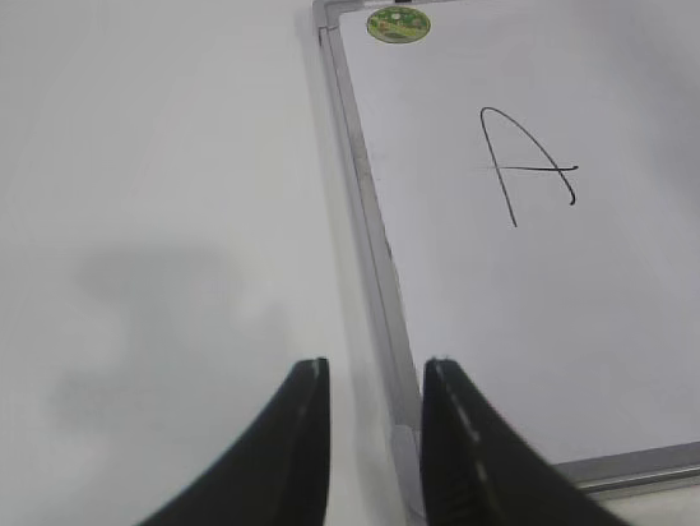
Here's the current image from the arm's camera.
Operator: Is the spot at 177,102 more in the foreground than the spot at 631,455?
Robot: No.
Operator: Next: the spot at 417,289 or the spot at 254,52, which is closer to the camera?
Robot: The spot at 417,289.
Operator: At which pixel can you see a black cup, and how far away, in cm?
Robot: This image doesn't seem to have a black cup in it.
Operator: Find the worktop. Give the pixel, then the depth in cm.
Robot: 149,146, 45.9 centimetres
